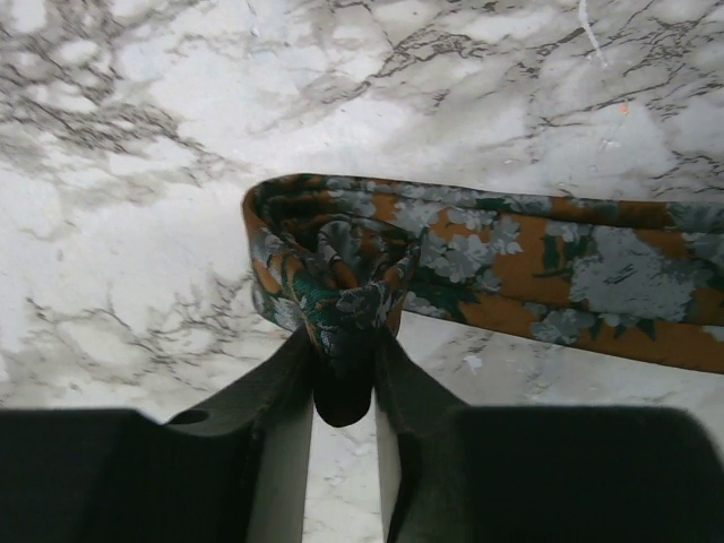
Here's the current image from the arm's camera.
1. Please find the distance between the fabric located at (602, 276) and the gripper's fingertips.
About 9.6 centimetres from the fabric.
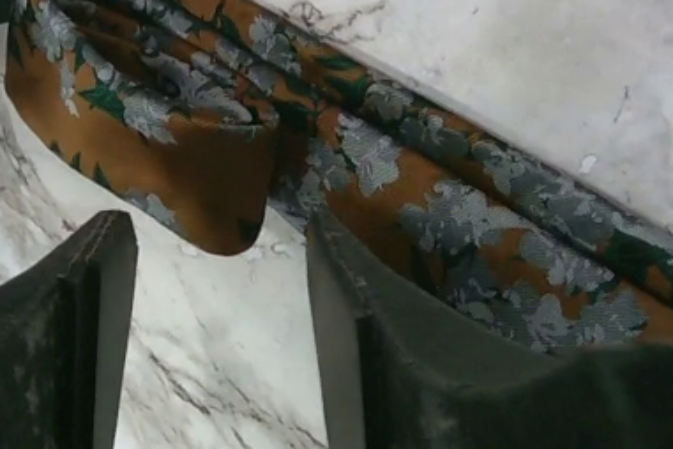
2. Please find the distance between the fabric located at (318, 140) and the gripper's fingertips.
About 3.9 centimetres from the fabric.
